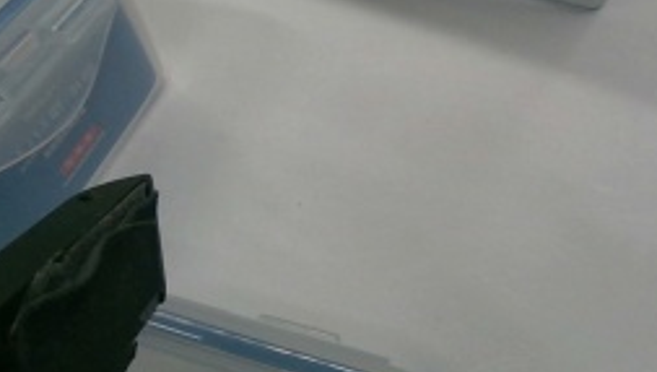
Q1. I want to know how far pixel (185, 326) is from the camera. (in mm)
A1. The camera is 167 mm from pixel (185, 326).

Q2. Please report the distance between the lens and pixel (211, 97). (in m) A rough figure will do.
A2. I'd estimate 0.22 m.

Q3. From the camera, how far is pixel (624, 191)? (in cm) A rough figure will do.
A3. Depth: 17 cm.

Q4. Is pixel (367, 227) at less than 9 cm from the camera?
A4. No

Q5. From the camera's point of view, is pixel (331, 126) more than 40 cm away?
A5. No

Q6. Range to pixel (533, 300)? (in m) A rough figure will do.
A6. I'd say 0.16 m.

